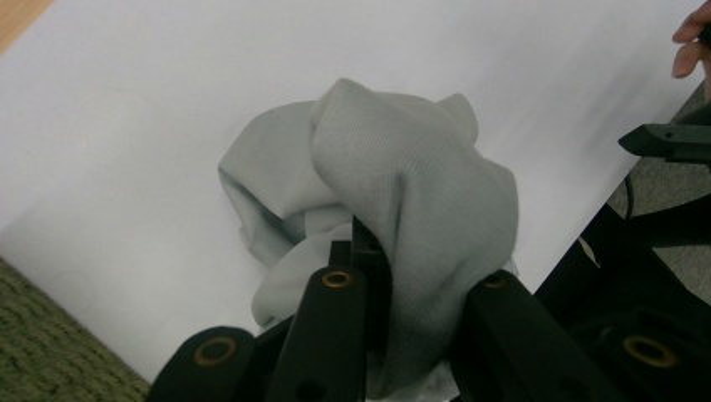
Let me know the depth of the point at (679,81). I need it in m. Reply in plain English. The distance between the lens and the point at (679,81) is 0.336 meters.
How much distance lies between the grey cloth at pixel (403,186) and the point at (433,365), point to point? I need it in m. Reply in plain English. From the grey cloth at pixel (403,186) to the point at (433,365) it is 0.040 meters.
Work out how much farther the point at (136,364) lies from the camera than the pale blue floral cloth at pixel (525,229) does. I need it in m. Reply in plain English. I can't tell, because I don't see any pale blue floral cloth.
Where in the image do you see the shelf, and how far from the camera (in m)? The camera can't see the shelf from here.
